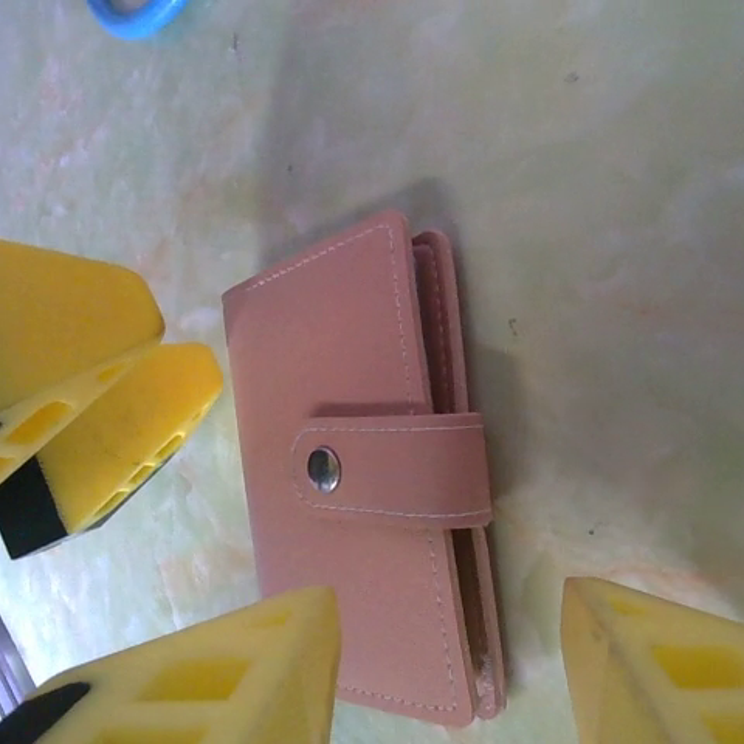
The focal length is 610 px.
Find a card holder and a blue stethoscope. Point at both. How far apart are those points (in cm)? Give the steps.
Card holder: pixel (363, 442), depth ≈ 12.3 cm
Blue stethoscope: pixel (135, 24), depth ≈ 22.2 cm
Difference in the image plane ≈ 17.4 cm
Depth difference = 22.2 − 12.3 = 9.9 cm
Straight-line distance = √(difference in the image plane² + depth difference²) = √(17.4² + 9.9²) = 20.0 cm
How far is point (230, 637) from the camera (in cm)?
7.3
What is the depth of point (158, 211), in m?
0.230
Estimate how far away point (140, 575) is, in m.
0.259
